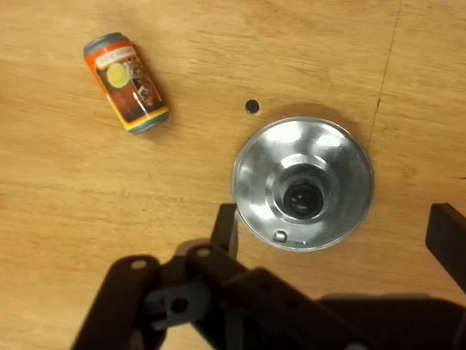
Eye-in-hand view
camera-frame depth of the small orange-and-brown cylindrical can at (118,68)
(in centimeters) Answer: 20.3 centimeters
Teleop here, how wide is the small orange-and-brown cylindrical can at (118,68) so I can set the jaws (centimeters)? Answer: 2.8 centimeters
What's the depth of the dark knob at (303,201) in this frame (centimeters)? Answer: 22.2 centimeters
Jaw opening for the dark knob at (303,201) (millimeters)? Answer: 25 millimeters
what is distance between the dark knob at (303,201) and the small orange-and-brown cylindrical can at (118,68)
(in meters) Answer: 0.133 meters
